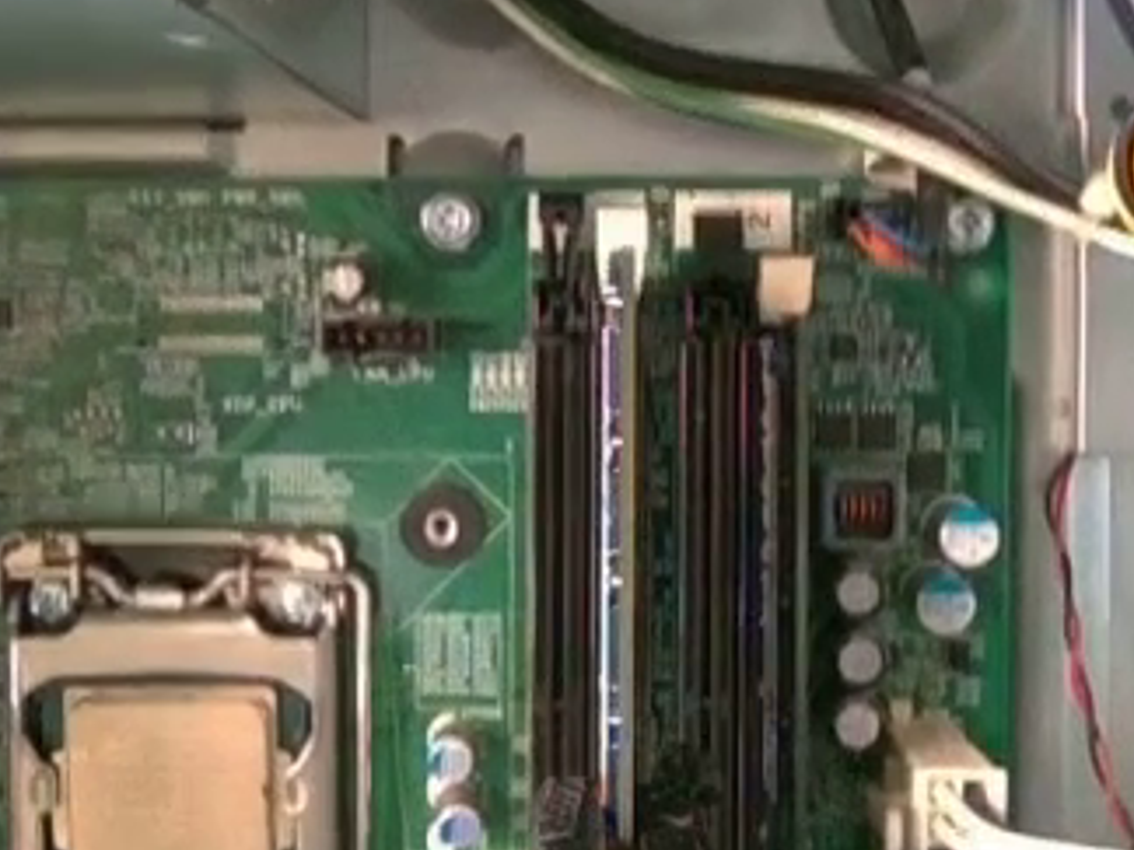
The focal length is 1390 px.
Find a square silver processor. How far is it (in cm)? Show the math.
Location: (169, 830)
Edges: (61, 804), (274, 804)
Apparent size = 274 − 61 = 213 px
Actual size ≈ 3.0 cm
Depth = focal length × actual size / apparent size = 1390 × 3.0 / 213 = 19.6 cm
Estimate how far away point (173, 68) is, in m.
0.149
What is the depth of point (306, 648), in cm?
19.5
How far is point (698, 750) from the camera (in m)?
0.188
